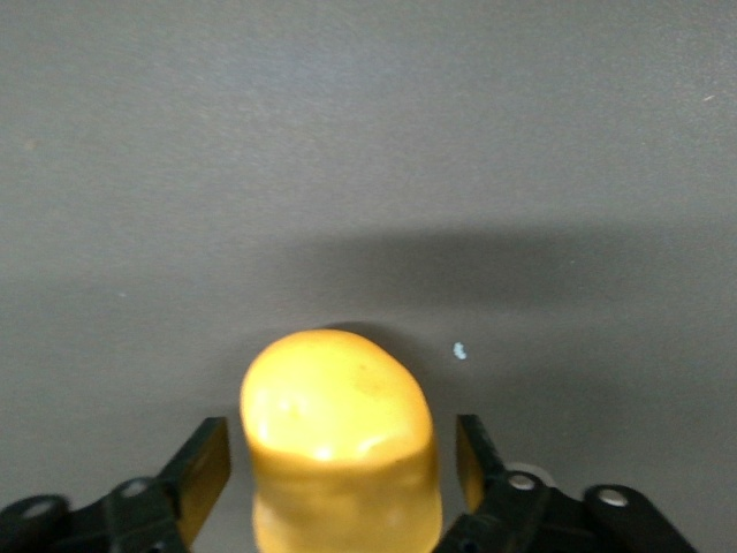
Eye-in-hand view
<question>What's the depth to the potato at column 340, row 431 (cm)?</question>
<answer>12.1 centimetres</answer>
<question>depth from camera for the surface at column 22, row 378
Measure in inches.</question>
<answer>6.8 inches</answer>
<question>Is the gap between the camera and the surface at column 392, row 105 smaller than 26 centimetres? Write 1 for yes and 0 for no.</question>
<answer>1</answer>
